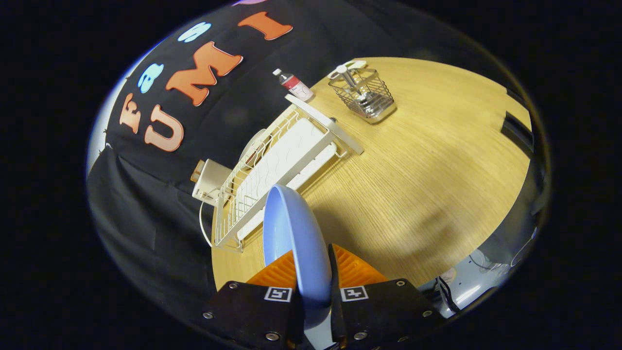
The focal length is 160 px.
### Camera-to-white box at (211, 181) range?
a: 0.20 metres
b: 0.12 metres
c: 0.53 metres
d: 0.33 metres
c

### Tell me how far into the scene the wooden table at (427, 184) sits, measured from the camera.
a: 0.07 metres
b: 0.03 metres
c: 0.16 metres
c

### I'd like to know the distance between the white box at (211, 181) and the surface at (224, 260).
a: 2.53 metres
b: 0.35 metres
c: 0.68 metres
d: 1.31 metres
b

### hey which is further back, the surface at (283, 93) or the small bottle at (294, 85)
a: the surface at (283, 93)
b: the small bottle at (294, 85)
a

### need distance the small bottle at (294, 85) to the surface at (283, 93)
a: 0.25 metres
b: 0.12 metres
a

